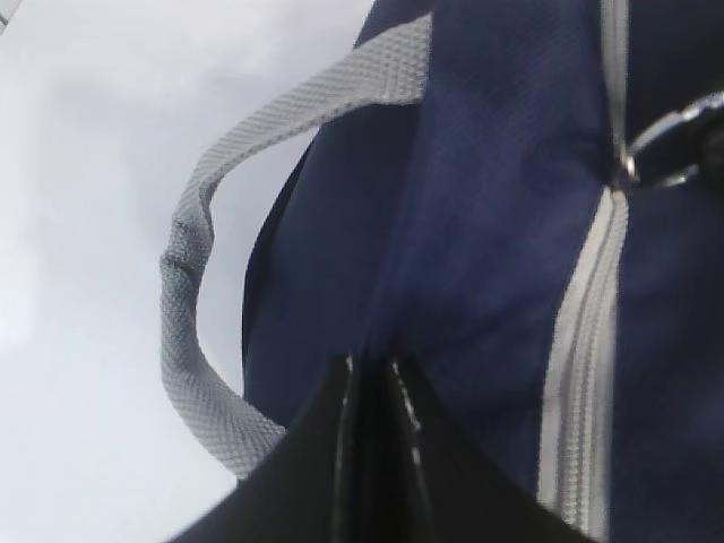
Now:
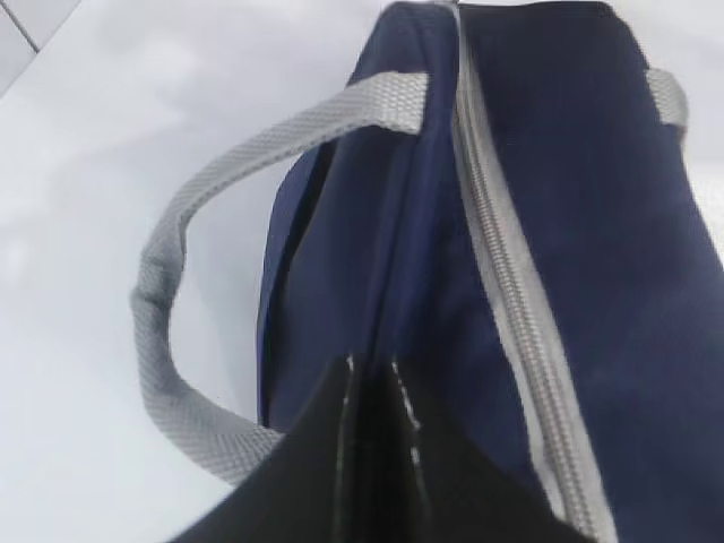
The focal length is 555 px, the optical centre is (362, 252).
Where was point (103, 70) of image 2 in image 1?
[78, 30]
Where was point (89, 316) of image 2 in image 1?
[96, 303]
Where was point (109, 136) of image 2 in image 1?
[92, 103]
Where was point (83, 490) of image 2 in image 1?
[112, 488]
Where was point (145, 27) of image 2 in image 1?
out of view
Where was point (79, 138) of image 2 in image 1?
[61, 109]
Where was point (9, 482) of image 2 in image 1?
[35, 486]
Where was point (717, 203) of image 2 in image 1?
out of view
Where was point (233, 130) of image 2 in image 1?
[227, 82]
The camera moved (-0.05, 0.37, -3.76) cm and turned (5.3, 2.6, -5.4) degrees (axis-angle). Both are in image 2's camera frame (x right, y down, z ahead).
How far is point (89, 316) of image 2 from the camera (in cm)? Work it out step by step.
Same point in image 1: (96, 303)
Lens distortion: small
With the camera's turn undone = (96, 303) rotated by (-5.3, -2.6, 5.4) degrees = (55, 330)
Disparity in x = 55 - 89 = -34 px
Pixels from centre = 55 - 362 = -307 px
Depth = (focal length * move right - pixels from centre * move ahead) / disparity = (555 * (-0.05) - (-307) * (-3.76)) / (-34) = (-27.75 - 1154.32) / (-34) = -1182.07 / (-34) = 34.8 cm
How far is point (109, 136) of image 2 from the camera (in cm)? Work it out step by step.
Same point in image 1: (92, 103)
Lens distortion: small
With the camera's turn undone = (92, 103) rotated by (-5.3, -2.6, 5.4) degrees = (80, 128)
Disparity in x = 80 - 109 = -29 px
Pixels from centre = 80 - 362 = -282 px
Depth = (focal length * move right - pixels from centre * move ahead) / disparity = (555 * (-0.05) - (-282) * (-3.76)) / (-29) = (-27.75 - 1060.32) / (-29) = -1088.07 / (-29) = 37.5 cm
